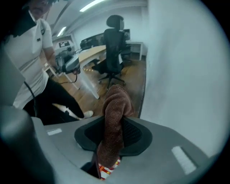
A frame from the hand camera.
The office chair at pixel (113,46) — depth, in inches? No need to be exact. about 23 in
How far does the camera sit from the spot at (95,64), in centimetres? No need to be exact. about 78 cm
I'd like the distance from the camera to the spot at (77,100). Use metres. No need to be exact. about 1.08 m
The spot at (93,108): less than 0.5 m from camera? no
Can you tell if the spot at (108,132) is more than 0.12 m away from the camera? no
